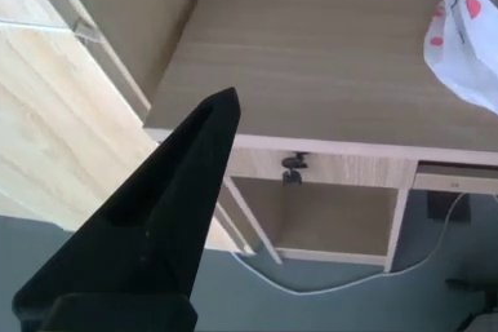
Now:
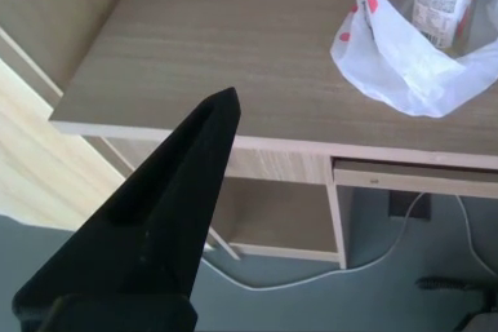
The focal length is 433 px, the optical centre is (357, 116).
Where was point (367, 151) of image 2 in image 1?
[465, 156]
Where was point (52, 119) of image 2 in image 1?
[146, 126]
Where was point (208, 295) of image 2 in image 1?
[247, 299]
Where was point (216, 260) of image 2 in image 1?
[257, 264]
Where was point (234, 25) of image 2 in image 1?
[314, 30]
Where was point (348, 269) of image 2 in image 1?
[391, 272]
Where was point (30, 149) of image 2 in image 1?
[99, 156]
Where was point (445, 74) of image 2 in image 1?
out of view
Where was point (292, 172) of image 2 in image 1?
[373, 177]
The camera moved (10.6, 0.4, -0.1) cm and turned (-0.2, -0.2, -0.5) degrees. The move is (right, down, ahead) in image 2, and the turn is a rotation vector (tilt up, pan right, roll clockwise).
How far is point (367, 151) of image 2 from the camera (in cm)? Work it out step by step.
Match in image 1: (465, 156)
Lens distortion: small
Without the rotation = (465, 156) rotated by (0.2, 0.2, 0.5) degrees = (466, 155)
Shift in x = 466 - 367 = 99 px
Pixels from centre = 466 - 357 = 109 px
Depth = (focal length * move right - pixels from centre * move ahead) / shift = (433 * 10.6 - 109 * (-0.1)) / 99 = (4589.8 - (-10.9)) / 99 = 4600.7 / 99 = 46.5 cm
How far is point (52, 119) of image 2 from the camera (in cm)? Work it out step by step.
Match in image 1: (146, 126)
Lens distortion: small
Without the rotation = (146, 126) rotated by (0.2, 0.2, 0.5) degrees = (148, 123)
Shift in x = 148 - 52 = 96 px
Pixels from centre = 148 - 357 = -209 px
Depth = (focal length * move right - pixels from centre * move ahead) / shift = (433 * 10.6 - (-209) * (-0.1)) / 96 = (4589.8 - 20.9) / 96 = 4568.9 / 96 = 47.6 cm
